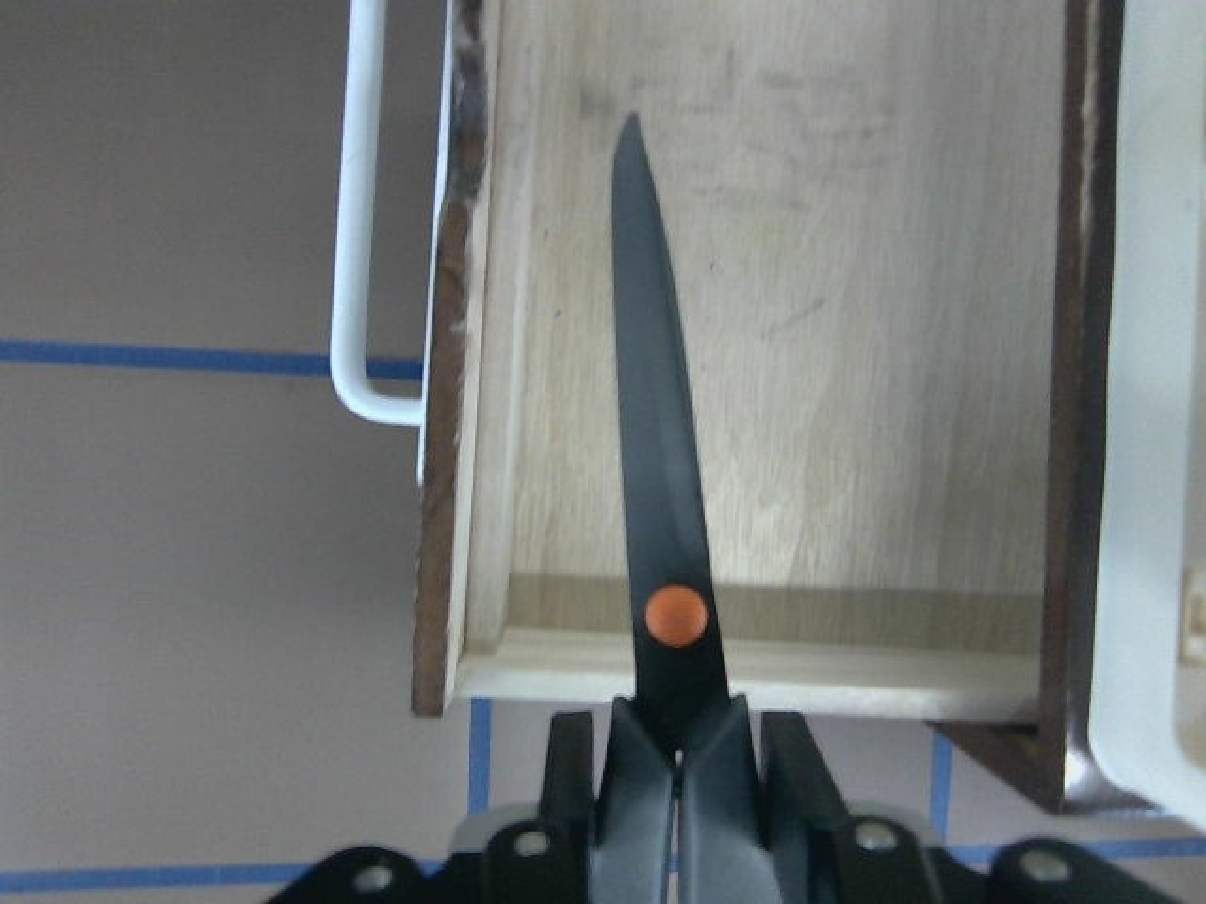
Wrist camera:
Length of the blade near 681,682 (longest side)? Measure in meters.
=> 0.101 meters
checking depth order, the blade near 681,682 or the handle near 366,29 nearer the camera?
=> the blade
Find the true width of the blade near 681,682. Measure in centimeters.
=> 1.3 centimeters
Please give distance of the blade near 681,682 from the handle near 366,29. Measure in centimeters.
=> 22.2 centimeters
